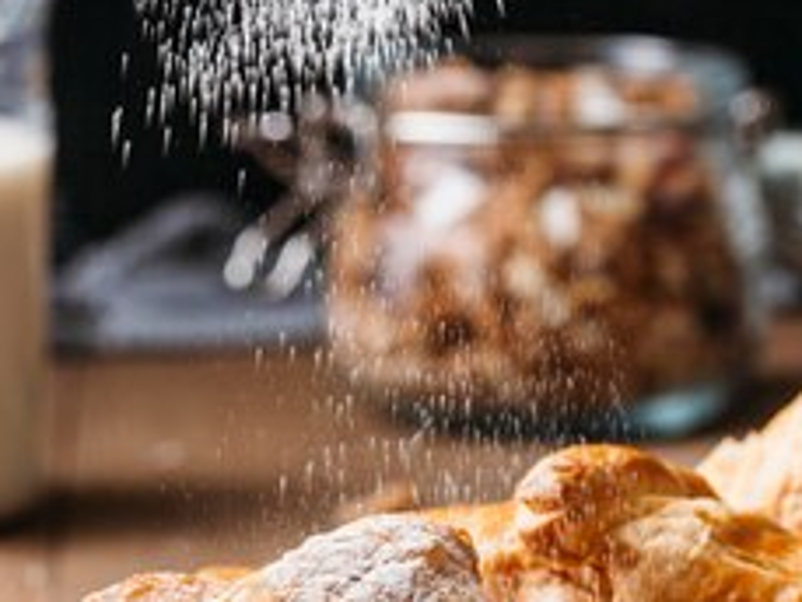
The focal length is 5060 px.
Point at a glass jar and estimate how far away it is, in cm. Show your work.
Location: (551, 236)
Edges: (327, 278), (761, 197)
Size in the image = √((761 − 327)² + (278 − 197)²) = 441 px
True size ≈ 9.8 cm
Depth = focal length × true size ÷ size in the image = 5060 × 9.8 ÷ 441 = 112.4 cm
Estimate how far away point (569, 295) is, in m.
1.110
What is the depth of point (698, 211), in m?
1.126
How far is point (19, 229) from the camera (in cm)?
104.7
